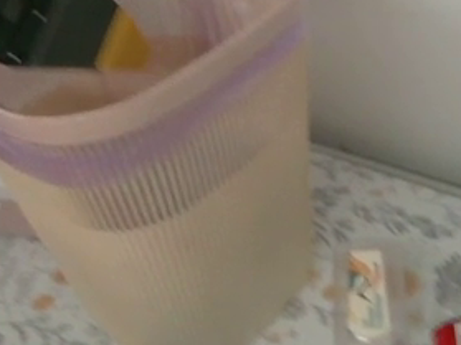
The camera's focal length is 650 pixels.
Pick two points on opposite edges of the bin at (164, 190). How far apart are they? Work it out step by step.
True size ≈ 23.5 cm
Opposite edges: (31, 227), (307, 60)
Size in the image = √((307 − 31)² + (227 − 60)²) = 323 px
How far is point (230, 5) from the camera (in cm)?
54.9
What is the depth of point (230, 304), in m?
0.52
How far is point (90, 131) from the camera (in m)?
0.37
